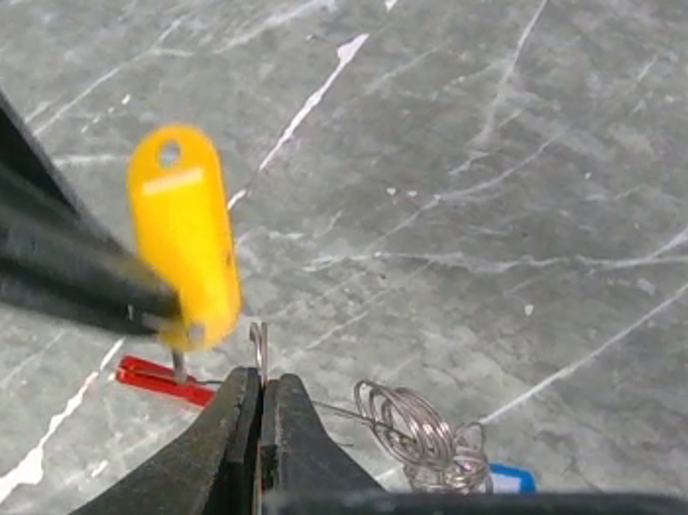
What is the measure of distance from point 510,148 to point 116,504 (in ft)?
1.15

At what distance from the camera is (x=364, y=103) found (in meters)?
0.43

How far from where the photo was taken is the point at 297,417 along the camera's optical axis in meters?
0.11

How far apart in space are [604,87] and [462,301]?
135 mm

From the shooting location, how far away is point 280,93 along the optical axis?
1.447ft

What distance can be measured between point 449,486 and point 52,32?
36.7 cm

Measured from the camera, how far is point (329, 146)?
0.42 m

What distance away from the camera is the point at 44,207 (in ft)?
0.50

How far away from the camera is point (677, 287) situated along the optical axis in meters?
0.37

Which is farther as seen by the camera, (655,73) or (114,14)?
(114,14)

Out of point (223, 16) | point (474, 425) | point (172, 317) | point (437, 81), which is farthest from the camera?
point (223, 16)

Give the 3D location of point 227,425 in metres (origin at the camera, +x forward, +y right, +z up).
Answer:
(0.110, -0.017, -0.024)

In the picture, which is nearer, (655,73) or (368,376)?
(368,376)

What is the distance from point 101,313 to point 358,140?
0.29 meters

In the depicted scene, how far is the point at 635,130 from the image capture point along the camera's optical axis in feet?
1.30

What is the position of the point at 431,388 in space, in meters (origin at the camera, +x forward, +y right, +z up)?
(0.370, 0.041, -0.063)

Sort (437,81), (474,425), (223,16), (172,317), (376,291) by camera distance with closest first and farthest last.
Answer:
(172,317) < (474,425) < (376,291) < (437,81) < (223,16)

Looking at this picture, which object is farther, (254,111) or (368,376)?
(254,111)

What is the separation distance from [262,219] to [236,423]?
0.31 metres

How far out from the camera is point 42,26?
0.49 metres

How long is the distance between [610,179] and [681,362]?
95mm

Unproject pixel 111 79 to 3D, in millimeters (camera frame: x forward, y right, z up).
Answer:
(466, -142, 108)

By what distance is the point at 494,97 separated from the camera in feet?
1.37
